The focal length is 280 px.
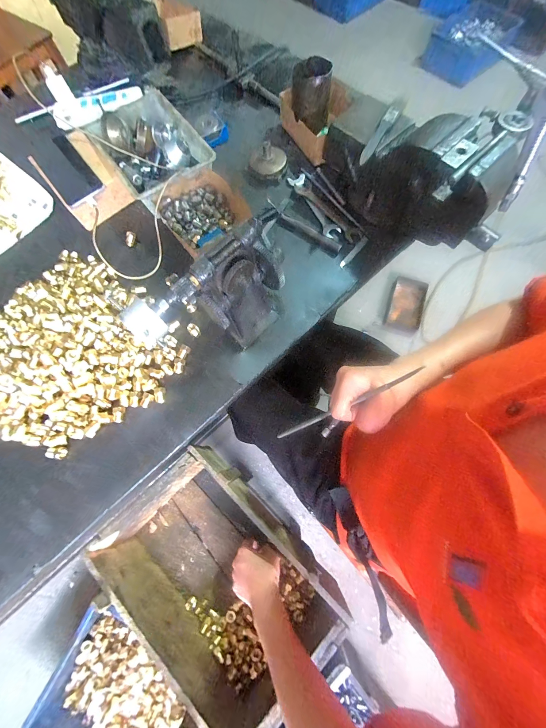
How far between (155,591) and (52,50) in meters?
1.828

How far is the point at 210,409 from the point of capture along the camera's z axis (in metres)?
0.448

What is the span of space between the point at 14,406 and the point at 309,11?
109.60 inches

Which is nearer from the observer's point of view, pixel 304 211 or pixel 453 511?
pixel 453 511

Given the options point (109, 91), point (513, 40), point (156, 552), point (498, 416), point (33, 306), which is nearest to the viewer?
point (498, 416)

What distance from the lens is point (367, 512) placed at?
0.402 metres

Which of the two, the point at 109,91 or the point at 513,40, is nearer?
the point at 109,91

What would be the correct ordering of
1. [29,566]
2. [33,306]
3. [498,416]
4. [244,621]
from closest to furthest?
[498,416] → [29,566] → [33,306] → [244,621]

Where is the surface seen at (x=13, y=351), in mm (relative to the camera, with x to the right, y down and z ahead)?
(-393, -19, 426)

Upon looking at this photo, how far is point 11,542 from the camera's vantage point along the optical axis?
389mm

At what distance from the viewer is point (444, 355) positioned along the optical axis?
342 millimetres

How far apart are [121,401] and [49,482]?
150 mm

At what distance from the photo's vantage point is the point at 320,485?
507mm

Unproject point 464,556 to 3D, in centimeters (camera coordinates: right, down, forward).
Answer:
(13.2, 13.3, 19.4)

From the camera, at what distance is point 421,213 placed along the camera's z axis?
1.599ft

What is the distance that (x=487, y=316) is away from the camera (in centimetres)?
37.3

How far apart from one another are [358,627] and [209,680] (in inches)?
23.34

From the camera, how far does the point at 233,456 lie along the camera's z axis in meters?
1.014

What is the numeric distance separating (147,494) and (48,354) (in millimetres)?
261

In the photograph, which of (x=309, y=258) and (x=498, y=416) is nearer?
(x=498, y=416)

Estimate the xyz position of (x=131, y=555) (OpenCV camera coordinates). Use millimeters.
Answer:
(-263, 356, 523)

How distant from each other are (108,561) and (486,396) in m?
0.593

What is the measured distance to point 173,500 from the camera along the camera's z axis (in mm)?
589
